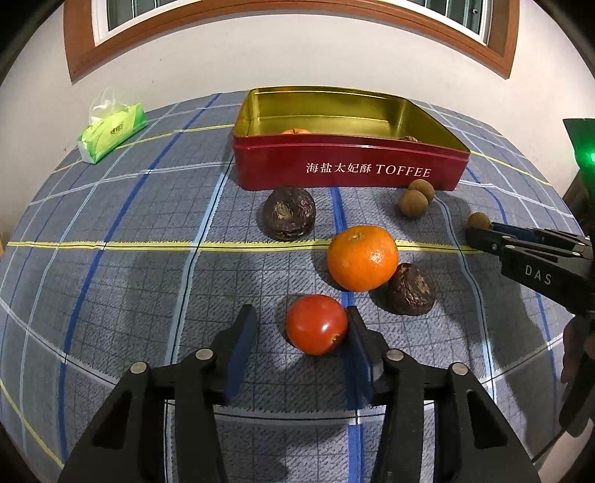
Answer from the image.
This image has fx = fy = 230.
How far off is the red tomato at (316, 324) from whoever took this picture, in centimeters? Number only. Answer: 10.1
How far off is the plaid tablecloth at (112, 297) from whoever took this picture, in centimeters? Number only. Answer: 12.9
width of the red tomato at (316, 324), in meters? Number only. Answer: 0.031
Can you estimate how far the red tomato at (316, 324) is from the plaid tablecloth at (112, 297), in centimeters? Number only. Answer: 15.3
